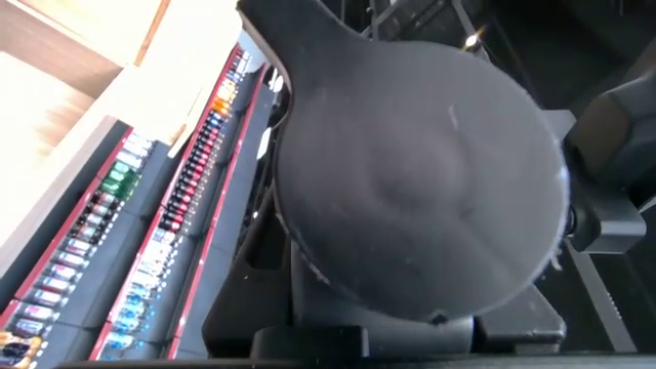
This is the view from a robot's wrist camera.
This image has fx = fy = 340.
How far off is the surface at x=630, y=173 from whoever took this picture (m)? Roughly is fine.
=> It's 0.18 m away.
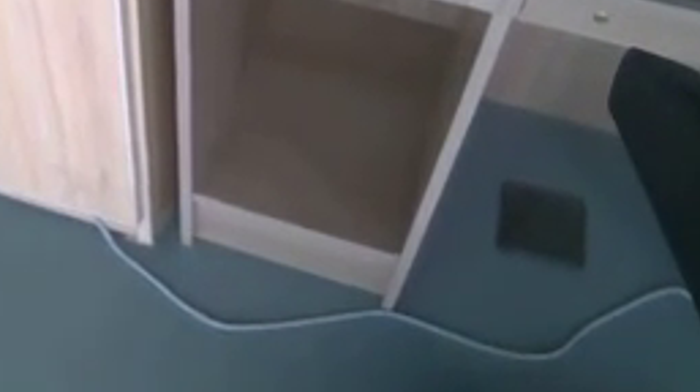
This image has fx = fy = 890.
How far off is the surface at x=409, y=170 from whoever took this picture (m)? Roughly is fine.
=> It's 1.14 m away.
